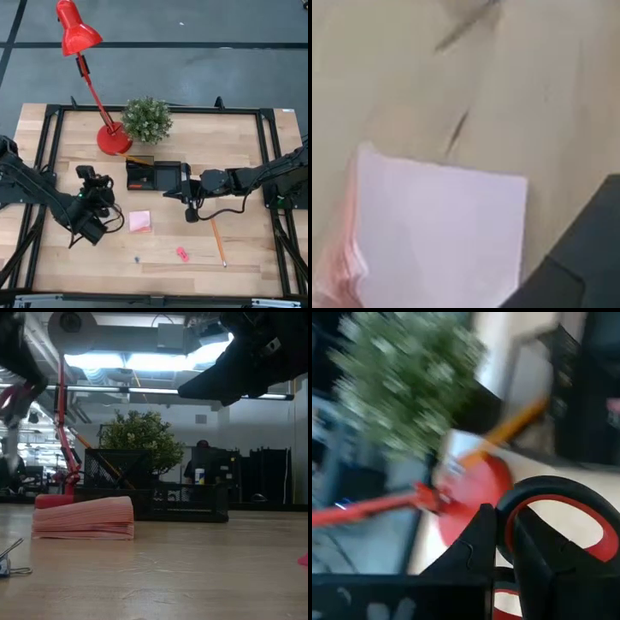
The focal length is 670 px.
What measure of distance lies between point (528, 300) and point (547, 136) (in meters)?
0.257

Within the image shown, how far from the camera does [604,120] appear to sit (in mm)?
330

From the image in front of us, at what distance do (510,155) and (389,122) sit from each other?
60 mm

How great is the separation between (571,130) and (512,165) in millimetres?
38

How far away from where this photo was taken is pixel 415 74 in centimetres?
35.0

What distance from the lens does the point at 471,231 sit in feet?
0.913

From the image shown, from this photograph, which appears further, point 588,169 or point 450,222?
point 588,169

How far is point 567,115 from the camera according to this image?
33.2 centimetres

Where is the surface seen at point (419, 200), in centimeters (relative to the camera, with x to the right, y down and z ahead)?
(-1.8, 1.9, 28.3)

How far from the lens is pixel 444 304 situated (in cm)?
26.2

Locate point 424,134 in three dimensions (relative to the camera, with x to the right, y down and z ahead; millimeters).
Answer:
(-19, -10, 322)

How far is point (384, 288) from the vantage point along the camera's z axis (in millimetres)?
264

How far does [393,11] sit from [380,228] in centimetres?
15.9

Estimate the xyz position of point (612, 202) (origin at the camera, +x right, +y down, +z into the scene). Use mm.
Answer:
(21, 7, 96)

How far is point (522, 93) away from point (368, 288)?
0.133 meters

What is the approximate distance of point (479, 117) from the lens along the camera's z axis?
1.082 ft

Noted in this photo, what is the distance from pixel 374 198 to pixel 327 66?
103 millimetres

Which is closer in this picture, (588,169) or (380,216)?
(380,216)

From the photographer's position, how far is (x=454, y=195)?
0.288 meters

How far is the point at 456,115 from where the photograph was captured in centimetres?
33.1
